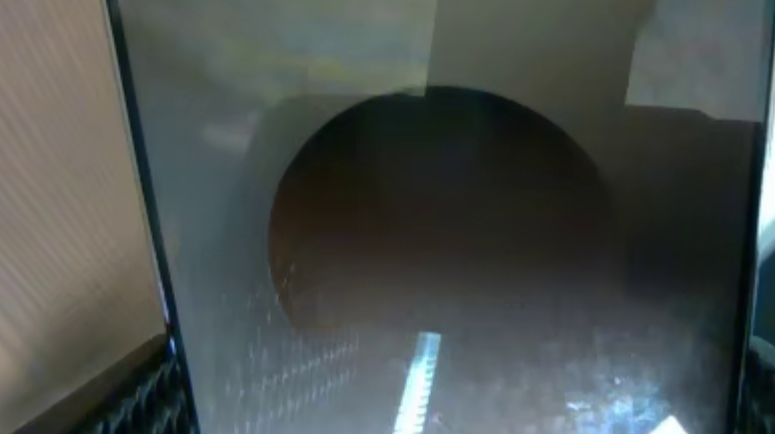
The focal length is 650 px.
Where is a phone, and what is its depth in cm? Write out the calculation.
Location: (443, 11)
Opposite edges: (139, 175), (763, 152)
Size in the image = sqrt((763 - 139)**2 + (175 - 152)**2) = 624 px
Physical size ~ 7.8 cm
Depth = focal length * physical size / size in the image = 650 * 7.8 / 624 = 8.1 cm
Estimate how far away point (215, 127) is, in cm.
8.1
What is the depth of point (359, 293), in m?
0.09
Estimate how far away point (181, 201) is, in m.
0.08
